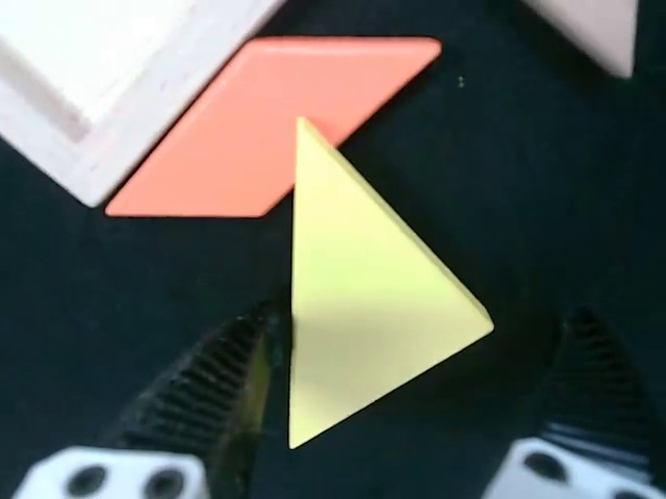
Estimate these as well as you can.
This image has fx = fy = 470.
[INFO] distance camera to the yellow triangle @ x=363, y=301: 109mm
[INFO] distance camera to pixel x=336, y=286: 108mm
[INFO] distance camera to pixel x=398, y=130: 101mm
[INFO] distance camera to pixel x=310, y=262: 106mm
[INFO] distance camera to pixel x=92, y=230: 111mm
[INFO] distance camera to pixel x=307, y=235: 103mm
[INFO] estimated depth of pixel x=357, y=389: 119mm
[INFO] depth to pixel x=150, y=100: 91mm
